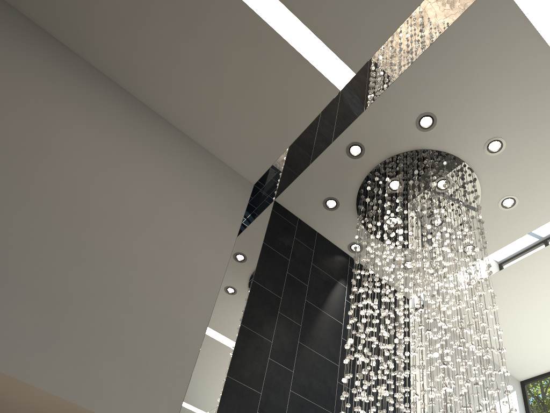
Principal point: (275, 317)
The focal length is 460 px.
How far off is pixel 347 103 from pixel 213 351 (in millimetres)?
2643

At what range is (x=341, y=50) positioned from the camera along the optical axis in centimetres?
403

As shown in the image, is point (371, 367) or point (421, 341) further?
point (371, 367)

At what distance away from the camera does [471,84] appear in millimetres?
4057

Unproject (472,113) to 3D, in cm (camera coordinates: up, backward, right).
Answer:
(187, -425, 182)

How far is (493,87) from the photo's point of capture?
4047 millimetres

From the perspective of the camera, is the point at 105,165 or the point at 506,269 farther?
the point at 506,269

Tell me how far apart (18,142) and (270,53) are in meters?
2.26

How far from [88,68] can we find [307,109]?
214 centimetres

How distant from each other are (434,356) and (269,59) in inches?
118

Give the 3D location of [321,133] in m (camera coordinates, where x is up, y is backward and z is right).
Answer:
(1.85, -4.64, 0.47)

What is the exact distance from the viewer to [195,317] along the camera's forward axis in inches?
156

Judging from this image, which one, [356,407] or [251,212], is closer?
[356,407]

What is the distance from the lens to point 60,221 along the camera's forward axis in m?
3.57

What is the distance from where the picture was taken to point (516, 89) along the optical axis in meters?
4.03

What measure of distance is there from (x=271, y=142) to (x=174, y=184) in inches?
44.1

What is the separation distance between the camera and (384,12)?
12.3ft

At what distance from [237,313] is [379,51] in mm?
2589

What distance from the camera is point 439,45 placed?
387 centimetres

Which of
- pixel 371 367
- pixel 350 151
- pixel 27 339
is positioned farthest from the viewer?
pixel 371 367

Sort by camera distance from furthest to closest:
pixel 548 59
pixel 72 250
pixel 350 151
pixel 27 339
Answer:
pixel 350 151 > pixel 548 59 > pixel 72 250 > pixel 27 339

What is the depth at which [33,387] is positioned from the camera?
2.97 meters

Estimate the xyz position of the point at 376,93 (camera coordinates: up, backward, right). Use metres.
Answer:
(2.06, -4.25, 0.93)
